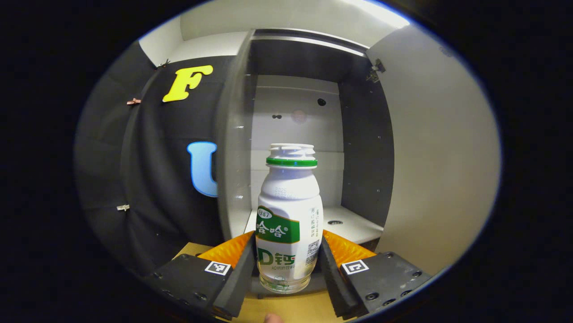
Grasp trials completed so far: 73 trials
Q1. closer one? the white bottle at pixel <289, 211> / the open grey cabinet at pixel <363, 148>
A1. Of the white bottle at pixel <289, 211> and the open grey cabinet at pixel <363, 148>, the lower depth value goes to the white bottle.

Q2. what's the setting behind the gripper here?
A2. An open, empty grey cabinet stands next to a dark cloth with colored letters on it.

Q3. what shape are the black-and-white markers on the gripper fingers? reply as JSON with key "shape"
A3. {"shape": "square"}

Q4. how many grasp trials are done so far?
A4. 73 trials

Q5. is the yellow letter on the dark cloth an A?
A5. No, the yellow letter is an F.

